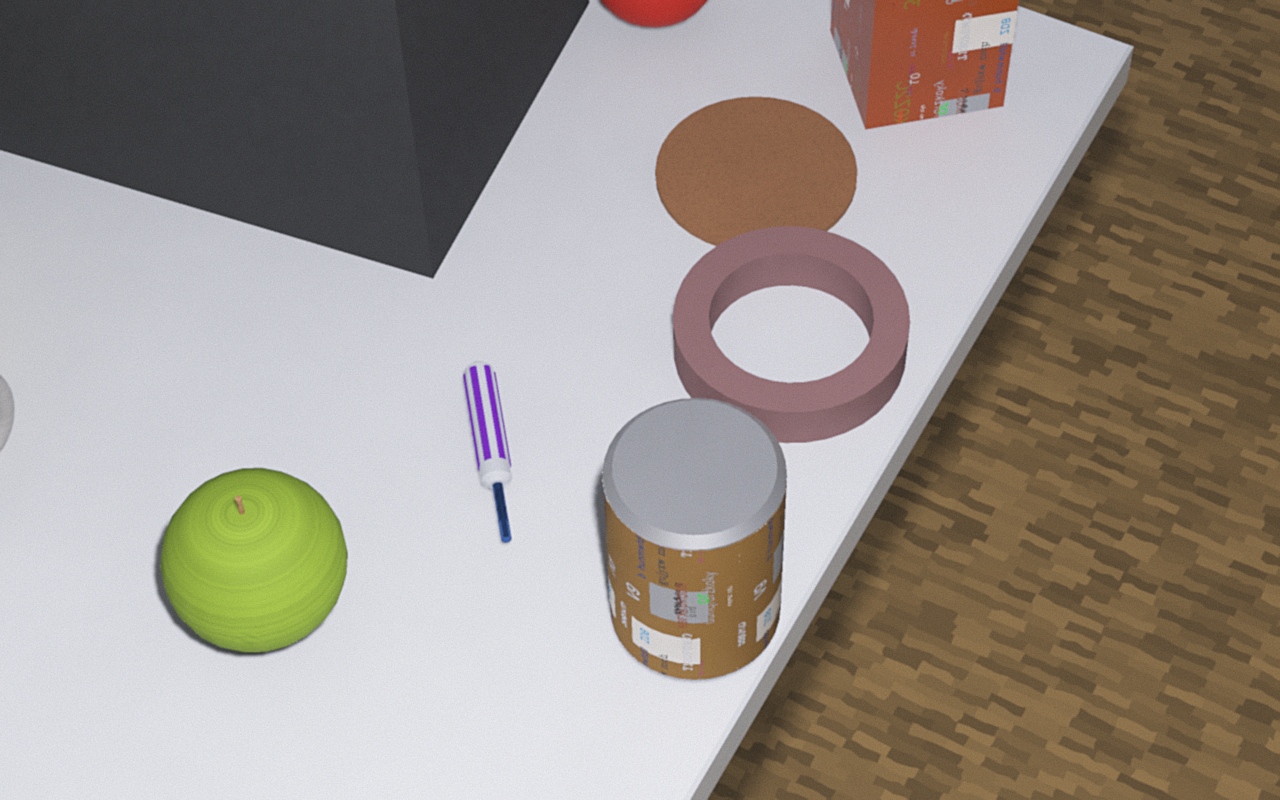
* **the screwdriver at pixel column 489, row 436-the can at pixel column 695, row 537 closer to camera:** the can
* **the spot at column 78, row 121 camera range:** 1.20 m
* **closer: the spot at column 165, row 282 or the spot at column 738, row 556:** the spot at column 738, row 556
